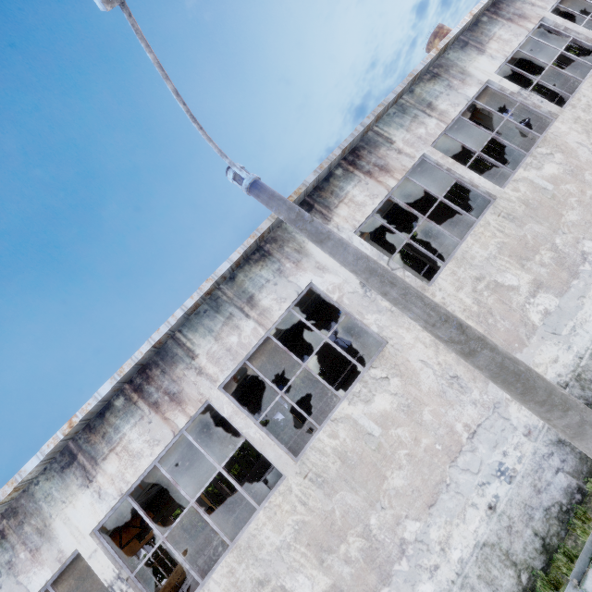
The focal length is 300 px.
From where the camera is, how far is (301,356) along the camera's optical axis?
25.7 m

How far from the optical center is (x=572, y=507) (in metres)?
6.61

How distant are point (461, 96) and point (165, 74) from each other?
1080 centimetres

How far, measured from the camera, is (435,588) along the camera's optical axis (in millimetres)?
6238

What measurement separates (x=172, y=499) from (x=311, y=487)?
18.5 m

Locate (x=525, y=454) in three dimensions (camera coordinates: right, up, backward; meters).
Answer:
(5.39, -3.72, -6.94)

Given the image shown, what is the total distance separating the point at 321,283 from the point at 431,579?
7.02 metres

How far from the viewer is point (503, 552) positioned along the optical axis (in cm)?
639

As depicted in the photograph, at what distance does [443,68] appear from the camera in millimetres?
10555

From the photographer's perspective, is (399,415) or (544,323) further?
(544,323)

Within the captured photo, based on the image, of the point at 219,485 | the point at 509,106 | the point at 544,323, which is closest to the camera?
the point at 544,323

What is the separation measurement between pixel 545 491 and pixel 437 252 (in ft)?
76.4

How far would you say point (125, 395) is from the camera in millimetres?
7504

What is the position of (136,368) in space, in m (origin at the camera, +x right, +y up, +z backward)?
(-4.06, -1.85, -7.53)

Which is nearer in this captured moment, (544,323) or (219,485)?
(544,323)

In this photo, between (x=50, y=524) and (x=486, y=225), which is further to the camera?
(x=486, y=225)

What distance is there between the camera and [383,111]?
9.70 meters

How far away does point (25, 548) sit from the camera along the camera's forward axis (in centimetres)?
659

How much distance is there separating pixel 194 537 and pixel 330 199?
3150cm

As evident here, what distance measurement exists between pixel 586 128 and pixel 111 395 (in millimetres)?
16367

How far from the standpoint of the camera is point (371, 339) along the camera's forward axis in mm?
23719

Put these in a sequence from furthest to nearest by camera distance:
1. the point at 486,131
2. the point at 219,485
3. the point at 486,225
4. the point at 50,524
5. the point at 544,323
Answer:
1. the point at 219,485
2. the point at 486,131
3. the point at 486,225
4. the point at 544,323
5. the point at 50,524

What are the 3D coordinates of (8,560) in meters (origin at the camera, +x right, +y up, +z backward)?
(-6.34, -5.83, -6.53)
